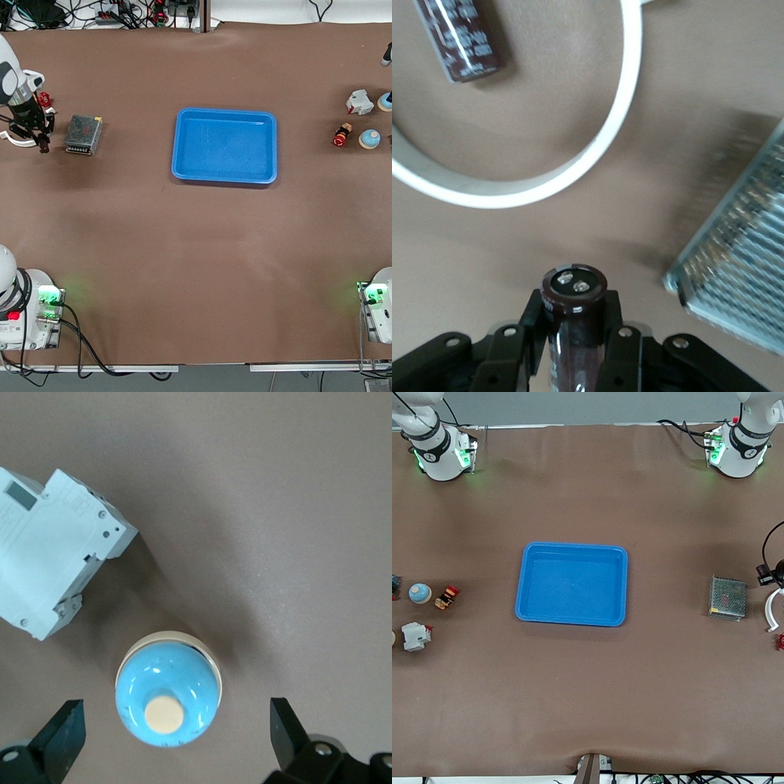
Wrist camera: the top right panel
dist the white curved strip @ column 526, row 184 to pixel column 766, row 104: 0.138 m.
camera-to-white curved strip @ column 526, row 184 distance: 0.186 m.
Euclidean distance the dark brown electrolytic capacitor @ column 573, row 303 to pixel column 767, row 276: 0.103 m.
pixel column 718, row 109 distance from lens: 0.168 m.
